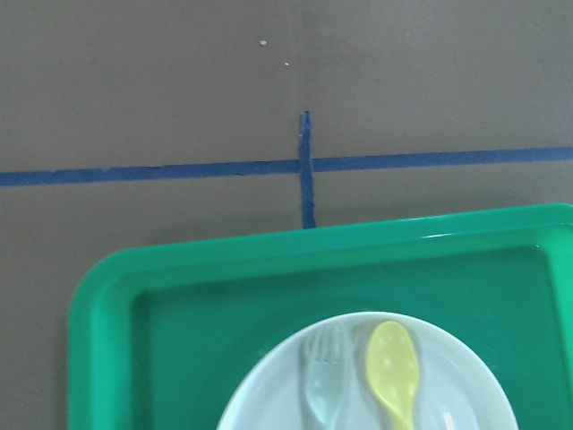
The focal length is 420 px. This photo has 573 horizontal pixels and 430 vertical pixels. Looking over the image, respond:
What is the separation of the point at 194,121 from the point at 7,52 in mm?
135

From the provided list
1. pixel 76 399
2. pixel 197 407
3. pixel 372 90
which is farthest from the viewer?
pixel 372 90

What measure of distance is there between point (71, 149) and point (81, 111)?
2.7 cm

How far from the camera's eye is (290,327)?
0.883ft

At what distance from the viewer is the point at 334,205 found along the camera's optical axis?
28.7 centimetres

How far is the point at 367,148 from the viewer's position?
29.5 centimetres

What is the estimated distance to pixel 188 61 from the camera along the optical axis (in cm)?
29.1

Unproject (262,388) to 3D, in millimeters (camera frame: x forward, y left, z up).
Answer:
(252, 15, -103)

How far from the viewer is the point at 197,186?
0.916ft

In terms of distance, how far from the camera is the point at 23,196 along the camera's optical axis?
0.268 metres

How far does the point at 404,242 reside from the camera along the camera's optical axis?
0.848 feet

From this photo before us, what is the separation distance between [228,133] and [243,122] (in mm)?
13

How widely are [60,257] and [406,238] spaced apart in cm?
21.8

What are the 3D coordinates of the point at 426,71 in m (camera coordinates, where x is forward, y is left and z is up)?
(0.308, -0.103, 0.108)

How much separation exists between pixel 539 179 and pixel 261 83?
0.702 feet

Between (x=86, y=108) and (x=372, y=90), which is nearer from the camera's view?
(x=86, y=108)

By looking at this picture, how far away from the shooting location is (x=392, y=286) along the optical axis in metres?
0.281

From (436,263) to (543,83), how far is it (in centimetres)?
16.6

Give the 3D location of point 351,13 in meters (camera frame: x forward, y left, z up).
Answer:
(0.308, -0.048, 0.151)

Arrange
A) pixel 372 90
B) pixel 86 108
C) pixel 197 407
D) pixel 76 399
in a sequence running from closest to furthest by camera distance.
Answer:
pixel 76 399 → pixel 197 407 → pixel 86 108 → pixel 372 90

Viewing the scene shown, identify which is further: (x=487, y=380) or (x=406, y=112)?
(x=406, y=112)

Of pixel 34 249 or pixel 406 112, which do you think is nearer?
pixel 34 249

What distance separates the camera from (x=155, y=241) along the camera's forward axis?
271 millimetres
